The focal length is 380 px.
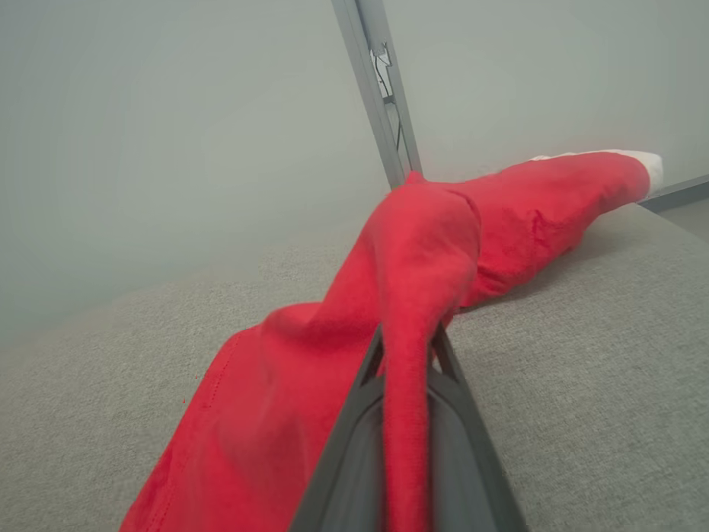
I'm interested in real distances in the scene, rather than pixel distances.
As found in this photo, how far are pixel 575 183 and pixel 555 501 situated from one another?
0.633 feet

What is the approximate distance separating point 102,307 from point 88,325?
0.130ft

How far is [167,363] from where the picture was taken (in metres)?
0.315

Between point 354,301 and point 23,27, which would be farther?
point 23,27

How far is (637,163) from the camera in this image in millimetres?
225

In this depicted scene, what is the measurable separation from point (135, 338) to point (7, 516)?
15.9 centimetres

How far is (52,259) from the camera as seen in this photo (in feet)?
2.573

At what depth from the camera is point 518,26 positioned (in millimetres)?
617

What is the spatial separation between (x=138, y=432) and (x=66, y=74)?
62.0cm

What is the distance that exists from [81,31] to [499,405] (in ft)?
2.476

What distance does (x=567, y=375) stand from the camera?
0.615ft

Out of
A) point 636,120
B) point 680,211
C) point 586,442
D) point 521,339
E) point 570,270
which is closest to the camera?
point 586,442

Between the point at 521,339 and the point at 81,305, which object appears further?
the point at 81,305

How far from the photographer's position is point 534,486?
15.2 cm

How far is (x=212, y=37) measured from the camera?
0.619m

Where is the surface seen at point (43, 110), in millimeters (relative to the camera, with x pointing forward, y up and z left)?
(655, 242, 485)

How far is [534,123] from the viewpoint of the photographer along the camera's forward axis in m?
0.698

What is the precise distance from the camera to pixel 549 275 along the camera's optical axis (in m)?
0.254

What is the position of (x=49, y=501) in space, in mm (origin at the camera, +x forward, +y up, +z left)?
(239, -146, 189)

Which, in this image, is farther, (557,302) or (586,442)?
(557,302)

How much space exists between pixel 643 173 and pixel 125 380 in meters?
0.407

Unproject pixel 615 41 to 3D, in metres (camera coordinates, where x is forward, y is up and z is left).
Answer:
(0.628, 0.399, -0.459)

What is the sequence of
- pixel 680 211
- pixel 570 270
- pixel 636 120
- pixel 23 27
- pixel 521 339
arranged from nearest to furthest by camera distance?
pixel 521 339, pixel 570 270, pixel 23 27, pixel 636 120, pixel 680 211
